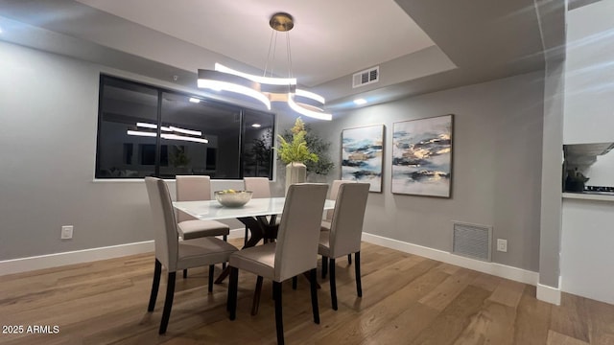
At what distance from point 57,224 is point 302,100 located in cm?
293

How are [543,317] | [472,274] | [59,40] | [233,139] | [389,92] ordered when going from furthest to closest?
[233,139], [389,92], [472,274], [59,40], [543,317]

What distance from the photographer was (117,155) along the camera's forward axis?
318 cm

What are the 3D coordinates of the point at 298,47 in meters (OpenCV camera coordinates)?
(-0.10, -1.47, 3.03)

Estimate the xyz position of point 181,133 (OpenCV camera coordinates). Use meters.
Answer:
(-1.79, -0.55, 3.67)

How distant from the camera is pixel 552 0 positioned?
163 cm

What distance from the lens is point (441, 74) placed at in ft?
9.32

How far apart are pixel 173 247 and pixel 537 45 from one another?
327 centimetres

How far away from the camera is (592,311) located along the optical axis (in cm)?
213

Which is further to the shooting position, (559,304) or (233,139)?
(233,139)

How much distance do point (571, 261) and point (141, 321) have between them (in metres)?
3.73

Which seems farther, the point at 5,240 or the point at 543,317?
the point at 5,240

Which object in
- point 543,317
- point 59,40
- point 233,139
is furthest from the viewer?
point 233,139

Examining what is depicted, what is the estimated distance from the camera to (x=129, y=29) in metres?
2.57

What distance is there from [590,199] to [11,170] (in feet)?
18.1

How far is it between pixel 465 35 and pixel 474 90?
128 cm

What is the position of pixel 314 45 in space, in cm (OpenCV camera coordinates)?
(8, -147, 297)

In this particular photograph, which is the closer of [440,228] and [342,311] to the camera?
[342,311]

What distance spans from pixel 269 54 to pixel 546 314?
373 centimetres

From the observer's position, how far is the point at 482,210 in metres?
3.04

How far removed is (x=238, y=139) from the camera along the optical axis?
4301mm

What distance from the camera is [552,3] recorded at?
165 centimetres

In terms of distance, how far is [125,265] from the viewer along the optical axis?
281 centimetres
